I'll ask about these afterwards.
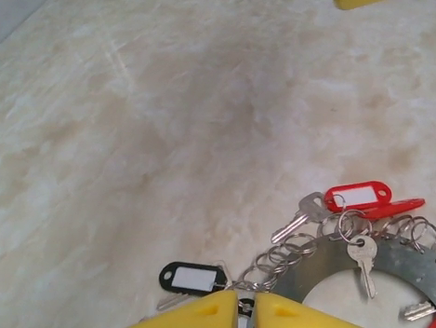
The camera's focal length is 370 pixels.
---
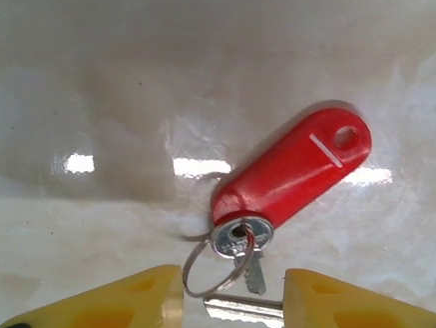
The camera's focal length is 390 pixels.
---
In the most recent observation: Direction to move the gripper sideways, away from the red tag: left.
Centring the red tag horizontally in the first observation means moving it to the left.
